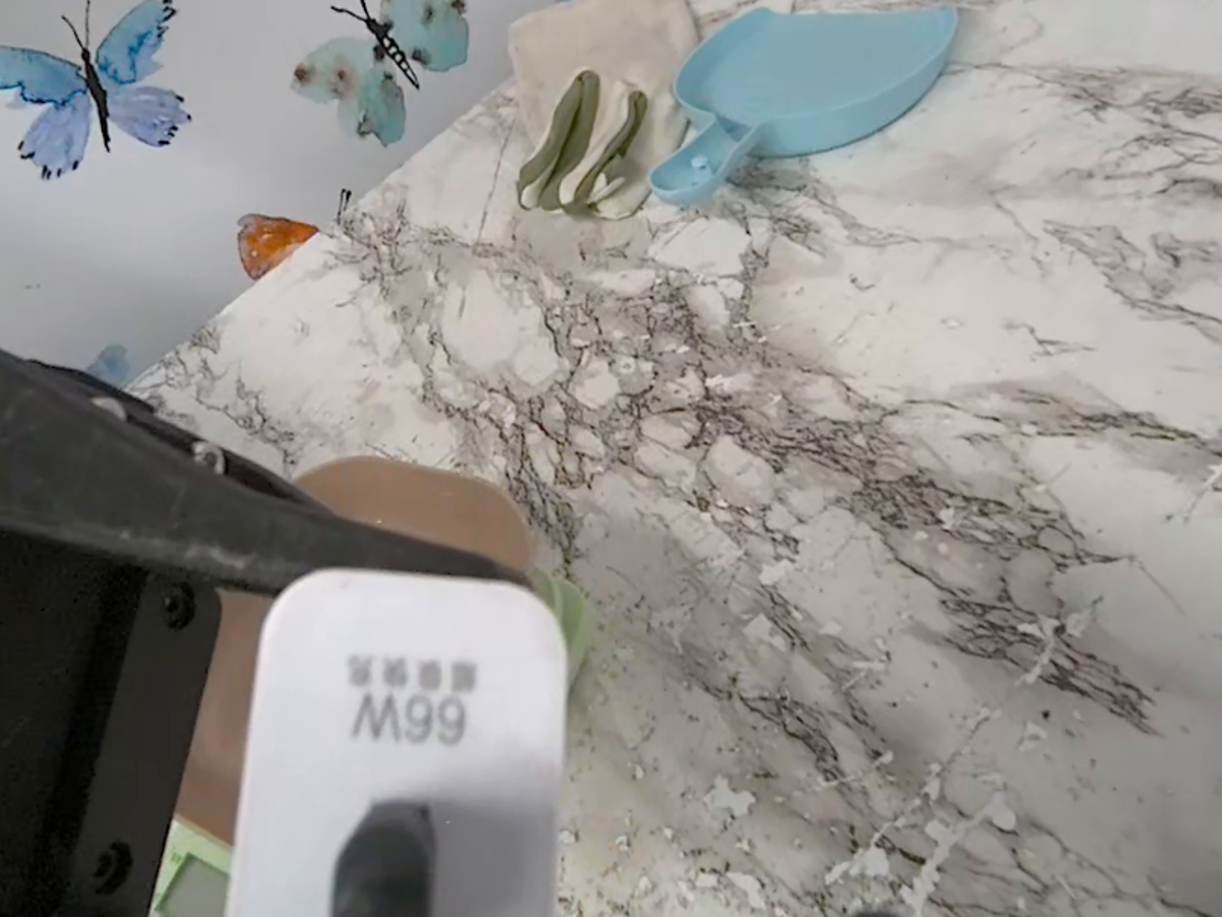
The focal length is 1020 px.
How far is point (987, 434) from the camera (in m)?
0.39
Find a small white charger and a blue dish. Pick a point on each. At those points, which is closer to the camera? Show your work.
Small white charger: at (405, 707), depth ≈ 8.9 cm
Blue dish: at (810, 82), depth ≈ 56.0 cm
Compare the depths: 8.9 < 56.0
Closer to the camera: small white charger
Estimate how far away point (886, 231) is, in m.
0.48
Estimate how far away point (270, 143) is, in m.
0.73
